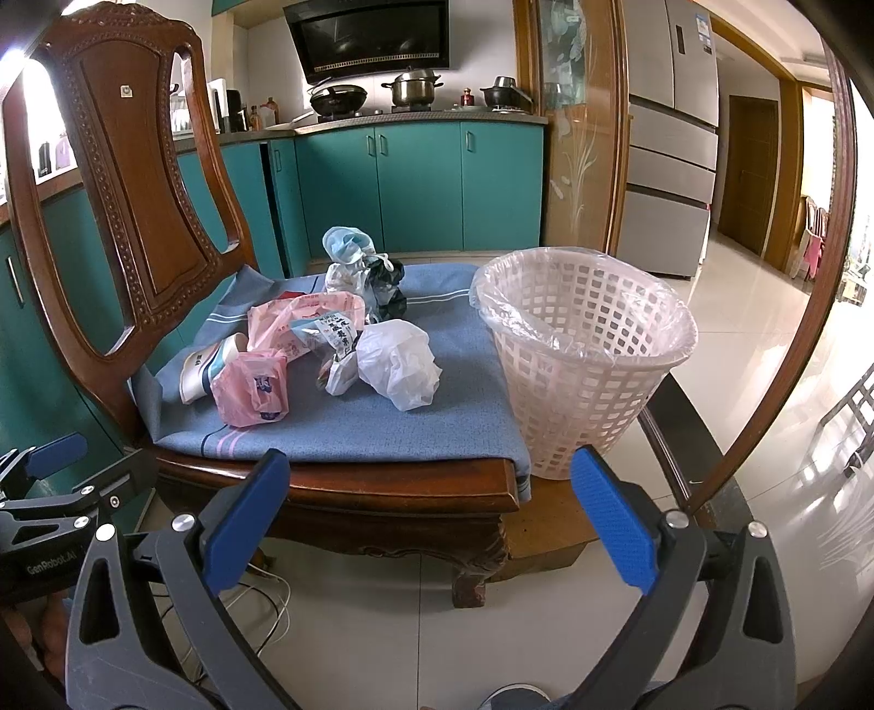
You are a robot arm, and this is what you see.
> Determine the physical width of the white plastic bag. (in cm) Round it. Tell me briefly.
About 8 centimeters, judging by the image.
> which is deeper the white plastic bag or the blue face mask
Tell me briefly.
The blue face mask is further.
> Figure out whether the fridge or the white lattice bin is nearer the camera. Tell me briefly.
The white lattice bin is closest.
